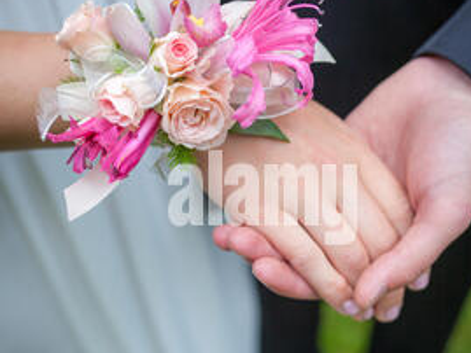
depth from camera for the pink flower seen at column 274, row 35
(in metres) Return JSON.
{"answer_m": 0.611}
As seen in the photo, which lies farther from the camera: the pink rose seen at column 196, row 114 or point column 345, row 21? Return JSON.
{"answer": "point column 345, row 21"}
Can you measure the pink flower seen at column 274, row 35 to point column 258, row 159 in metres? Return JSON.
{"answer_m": 0.110}
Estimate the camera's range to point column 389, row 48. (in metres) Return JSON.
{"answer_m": 0.797}
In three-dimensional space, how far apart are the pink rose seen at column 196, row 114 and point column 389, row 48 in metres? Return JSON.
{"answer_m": 0.240}
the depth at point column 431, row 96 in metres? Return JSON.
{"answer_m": 0.725}
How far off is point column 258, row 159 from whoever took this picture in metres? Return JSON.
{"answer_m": 0.698}
